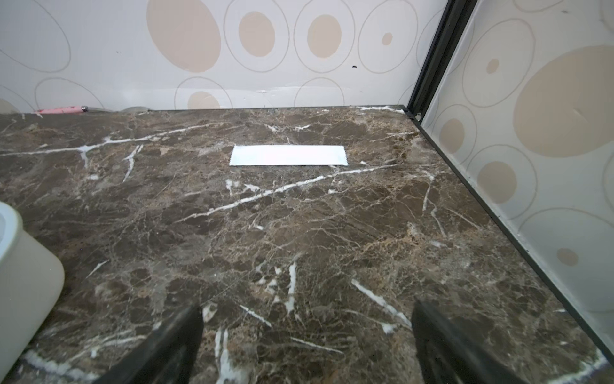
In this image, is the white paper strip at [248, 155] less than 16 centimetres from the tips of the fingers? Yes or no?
no
